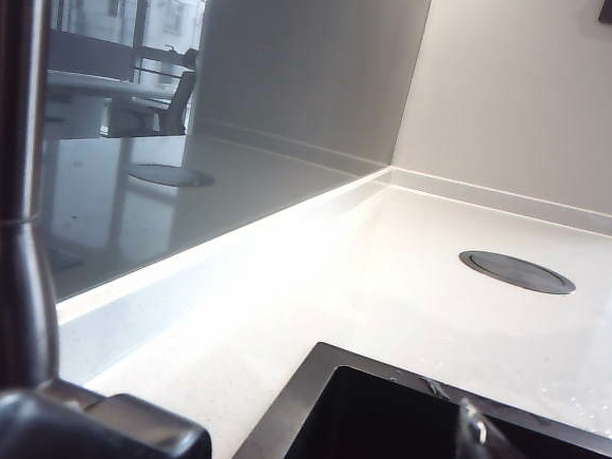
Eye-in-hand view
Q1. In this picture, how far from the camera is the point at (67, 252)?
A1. about 29.2cm

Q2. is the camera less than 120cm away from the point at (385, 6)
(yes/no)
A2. yes

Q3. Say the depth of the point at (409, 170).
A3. about 129.6cm

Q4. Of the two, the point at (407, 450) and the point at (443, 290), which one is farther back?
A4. the point at (443, 290)

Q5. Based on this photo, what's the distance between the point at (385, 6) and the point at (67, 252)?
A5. about 75.3cm

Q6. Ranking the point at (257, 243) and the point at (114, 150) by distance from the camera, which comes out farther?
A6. the point at (257, 243)

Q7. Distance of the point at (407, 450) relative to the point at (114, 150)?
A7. about 29.0cm

